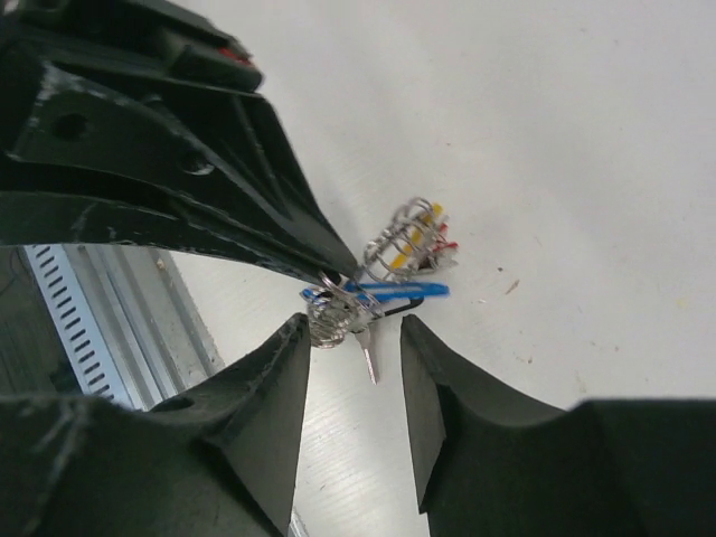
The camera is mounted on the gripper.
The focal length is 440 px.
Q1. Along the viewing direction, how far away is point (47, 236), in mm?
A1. 119 millimeters.

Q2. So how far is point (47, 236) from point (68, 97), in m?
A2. 0.045 meters.

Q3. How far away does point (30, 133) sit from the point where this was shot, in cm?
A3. 9.3 centimeters.

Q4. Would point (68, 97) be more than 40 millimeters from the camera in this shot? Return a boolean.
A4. True

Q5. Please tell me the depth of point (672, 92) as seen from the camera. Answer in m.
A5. 0.338 meters.

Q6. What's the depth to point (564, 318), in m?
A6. 0.327 meters.

